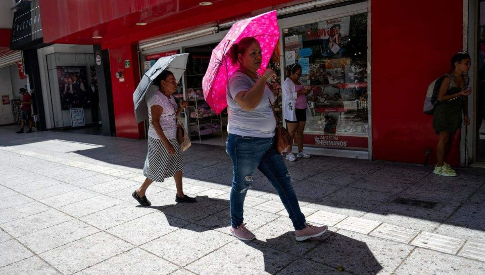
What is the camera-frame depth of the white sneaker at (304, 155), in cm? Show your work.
Opposite edges: (296, 154), (311, 155)
Actual size parallel to the image plane ≈ 26.5 cm
Size in pixels = √((311 - 296)² + (155 - 154)²) = 15 px
Focal length ≈ 390 px
Depth = focal length · actual size / size in pixels = 390 · 26.5 / 15 = 689.0 cm
